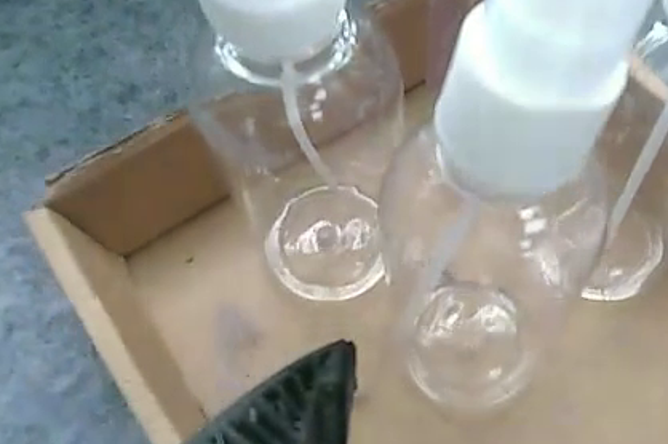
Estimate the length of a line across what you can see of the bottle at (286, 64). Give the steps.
True span ≈ 3.7 cm
Endpoints: (193, 78), (392, 49)
Apparent span = √((392 - 193)² + (78 - 49)²) = 201 px
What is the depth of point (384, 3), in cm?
20.2
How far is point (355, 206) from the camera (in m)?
0.16
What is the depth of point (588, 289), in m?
0.20
